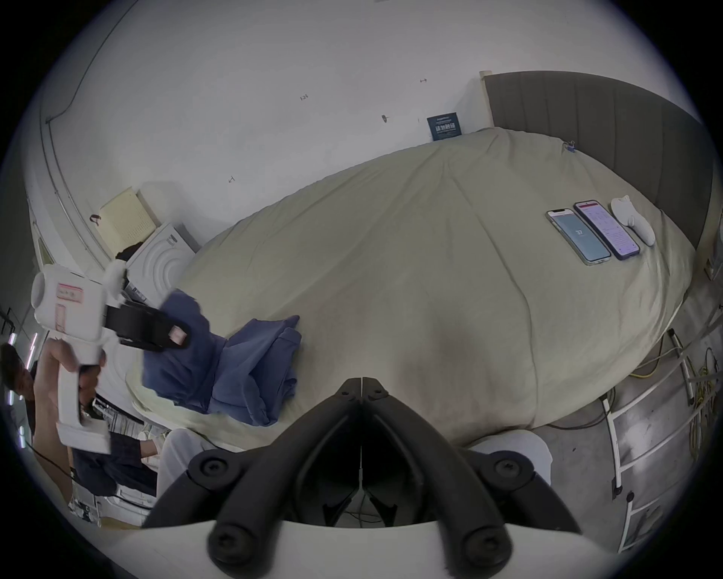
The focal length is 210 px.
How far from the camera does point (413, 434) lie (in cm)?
6.0

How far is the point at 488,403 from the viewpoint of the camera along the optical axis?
175 millimetres

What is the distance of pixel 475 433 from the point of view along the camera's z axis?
16.7 centimetres

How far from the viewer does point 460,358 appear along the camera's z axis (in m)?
0.219

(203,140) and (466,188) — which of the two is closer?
(466,188)

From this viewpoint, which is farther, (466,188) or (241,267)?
(241,267)

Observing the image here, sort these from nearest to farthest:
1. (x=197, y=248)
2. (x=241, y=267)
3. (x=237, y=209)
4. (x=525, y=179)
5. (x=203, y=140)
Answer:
1. (x=525, y=179)
2. (x=241, y=267)
3. (x=203, y=140)
4. (x=237, y=209)
5. (x=197, y=248)

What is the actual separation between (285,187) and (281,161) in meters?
0.168

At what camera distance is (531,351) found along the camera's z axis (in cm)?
18.4

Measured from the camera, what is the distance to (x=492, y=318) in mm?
231

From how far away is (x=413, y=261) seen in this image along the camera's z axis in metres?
0.347

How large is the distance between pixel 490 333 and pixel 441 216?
266 millimetres

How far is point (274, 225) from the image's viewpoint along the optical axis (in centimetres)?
74.4

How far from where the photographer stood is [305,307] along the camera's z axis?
37.0 centimetres

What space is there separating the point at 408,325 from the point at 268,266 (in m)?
0.417

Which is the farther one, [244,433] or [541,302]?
[244,433]

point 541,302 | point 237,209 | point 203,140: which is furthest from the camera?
point 237,209

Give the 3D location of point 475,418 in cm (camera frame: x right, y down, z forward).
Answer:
(11.7, 13.1, 17.3)

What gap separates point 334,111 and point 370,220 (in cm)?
86.6

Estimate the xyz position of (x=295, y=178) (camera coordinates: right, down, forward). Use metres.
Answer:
(-0.392, -0.658, 1.122)

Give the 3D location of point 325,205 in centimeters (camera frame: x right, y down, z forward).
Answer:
(-12.1, -28.1, 66.8)

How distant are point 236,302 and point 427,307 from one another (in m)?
0.450

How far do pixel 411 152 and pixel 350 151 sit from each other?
0.393 meters
